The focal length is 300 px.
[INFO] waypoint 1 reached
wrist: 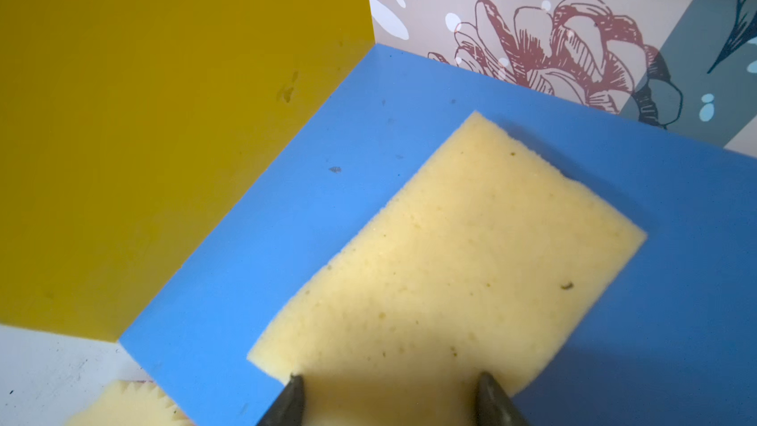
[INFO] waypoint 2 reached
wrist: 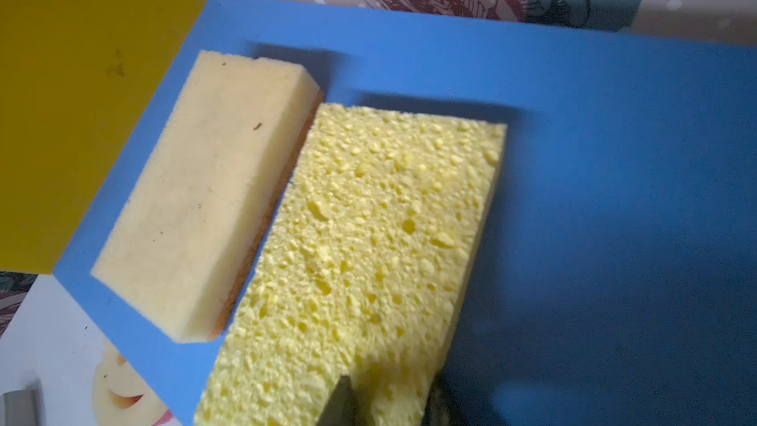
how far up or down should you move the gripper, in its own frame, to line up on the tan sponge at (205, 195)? Should be 1.5 in up.
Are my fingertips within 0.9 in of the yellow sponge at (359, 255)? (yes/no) No
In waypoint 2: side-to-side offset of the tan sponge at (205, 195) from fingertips That's 3.1 in left.
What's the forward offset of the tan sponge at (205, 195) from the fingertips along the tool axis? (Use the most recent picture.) 2.3 in from the fingertips.
